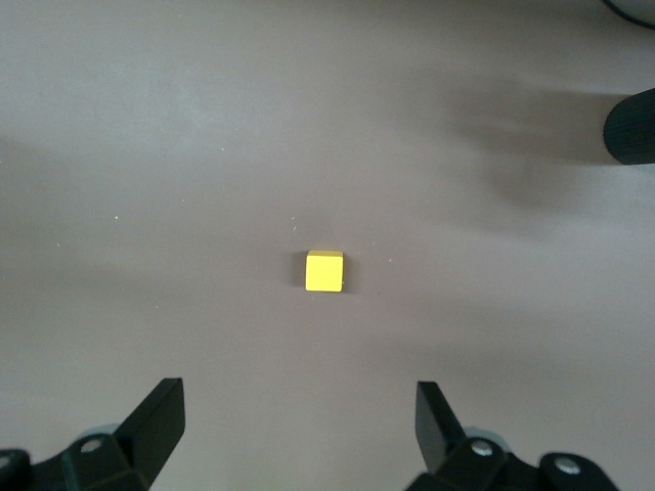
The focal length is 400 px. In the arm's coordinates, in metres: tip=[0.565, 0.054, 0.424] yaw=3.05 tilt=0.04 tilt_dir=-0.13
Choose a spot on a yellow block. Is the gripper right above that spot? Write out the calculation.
Yellow block: pixel (323, 276)
Where the gripper would land: (329, 259)
Offset right in the picture ≈ -0.009 m
Offset up in the picture ≈ -0.024 m
Picture right, in the arm's axes = (cos(yaw), sin(yaw)) = (cos(3.05), sin(3.05)) = (-0.996, 0.091)
Picture up, in the arm's axes = (-sin(yaw), cos(yaw)) = (-0.091, -0.996)
Move = offset right × picture right + offset up × picture up = -0.009 × (-0.996, 0.091) + (-0.024) × (-0.091, -0.996) = (0.011, 0.023) m
New position = tip + move = (0.565, 0.054) + (0.011, 0.023) = (0.576, 0.077) m
Distance to move = √(0.011² + 0.023²) = 0.025 m
Lined up (within 0.02 m)? 0.025 ≥ 0.02, so no
